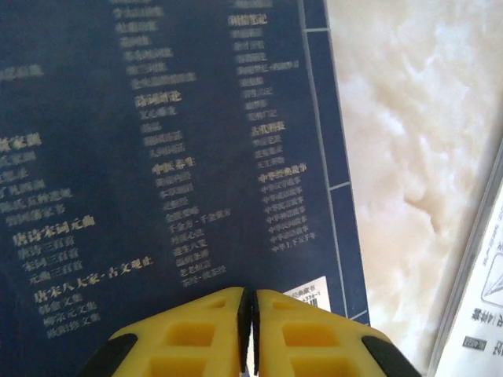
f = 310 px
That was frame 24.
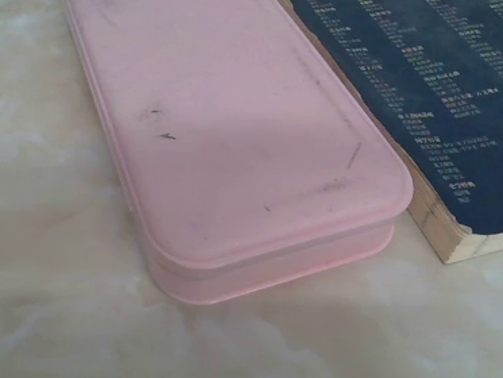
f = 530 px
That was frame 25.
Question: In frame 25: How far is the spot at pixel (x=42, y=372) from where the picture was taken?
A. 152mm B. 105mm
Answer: A. 152mm

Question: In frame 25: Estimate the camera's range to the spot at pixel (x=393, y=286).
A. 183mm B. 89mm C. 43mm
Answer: A. 183mm

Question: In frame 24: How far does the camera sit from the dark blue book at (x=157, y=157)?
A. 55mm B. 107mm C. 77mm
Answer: C. 77mm

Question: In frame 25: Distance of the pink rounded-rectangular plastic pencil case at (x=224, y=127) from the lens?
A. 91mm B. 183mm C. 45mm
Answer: B. 183mm

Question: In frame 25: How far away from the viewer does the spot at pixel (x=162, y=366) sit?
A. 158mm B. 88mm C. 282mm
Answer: A. 158mm

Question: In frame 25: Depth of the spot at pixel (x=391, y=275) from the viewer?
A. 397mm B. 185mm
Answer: B. 185mm

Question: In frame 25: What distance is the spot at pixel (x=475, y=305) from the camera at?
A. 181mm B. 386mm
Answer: A. 181mm

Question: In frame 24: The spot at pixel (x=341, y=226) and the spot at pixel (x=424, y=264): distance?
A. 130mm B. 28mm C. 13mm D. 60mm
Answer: D. 60mm

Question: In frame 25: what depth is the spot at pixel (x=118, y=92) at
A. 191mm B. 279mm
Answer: A. 191mm

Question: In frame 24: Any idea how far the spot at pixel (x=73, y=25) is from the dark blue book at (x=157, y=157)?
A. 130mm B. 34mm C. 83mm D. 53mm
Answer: B. 34mm

